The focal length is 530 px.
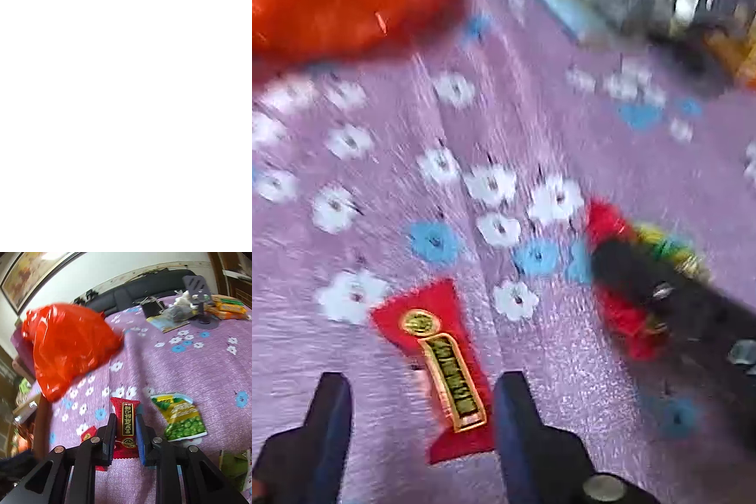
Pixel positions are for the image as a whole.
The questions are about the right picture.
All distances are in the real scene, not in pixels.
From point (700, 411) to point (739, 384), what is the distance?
136 mm

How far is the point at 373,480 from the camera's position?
0.17 meters

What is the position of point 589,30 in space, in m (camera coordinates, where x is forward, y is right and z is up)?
(0.377, 0.069, 0.166)

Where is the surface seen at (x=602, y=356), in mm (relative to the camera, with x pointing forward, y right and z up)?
(221, 43, -44)

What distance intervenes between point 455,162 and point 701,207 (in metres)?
0.16

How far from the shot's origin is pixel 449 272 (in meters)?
0.22

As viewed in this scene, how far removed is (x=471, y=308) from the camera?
0.710ft

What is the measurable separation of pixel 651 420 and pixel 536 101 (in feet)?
0.59

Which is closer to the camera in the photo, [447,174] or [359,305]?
[359,305]

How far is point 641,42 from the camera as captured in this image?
1.345 feet

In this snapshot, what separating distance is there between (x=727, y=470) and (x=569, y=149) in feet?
0.62

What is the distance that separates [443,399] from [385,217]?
0.08 m

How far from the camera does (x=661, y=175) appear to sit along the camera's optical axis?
1.034 feet

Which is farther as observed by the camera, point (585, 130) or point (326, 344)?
point (585, 130)

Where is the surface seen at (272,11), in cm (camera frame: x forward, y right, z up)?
(20.7, -10.2, 11.0)

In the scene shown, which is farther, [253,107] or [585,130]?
[585,130]

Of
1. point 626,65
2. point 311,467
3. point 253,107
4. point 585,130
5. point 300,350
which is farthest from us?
point 626,65

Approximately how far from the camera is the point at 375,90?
258 mm

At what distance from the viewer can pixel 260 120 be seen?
0.22 m

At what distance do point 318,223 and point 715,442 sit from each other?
0.21 metres

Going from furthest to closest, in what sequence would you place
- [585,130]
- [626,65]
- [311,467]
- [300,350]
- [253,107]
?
[626,65]
[585,130]
[253,107]
[300,350]
[311,467]

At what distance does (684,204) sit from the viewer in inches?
12.15

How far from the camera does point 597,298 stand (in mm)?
233
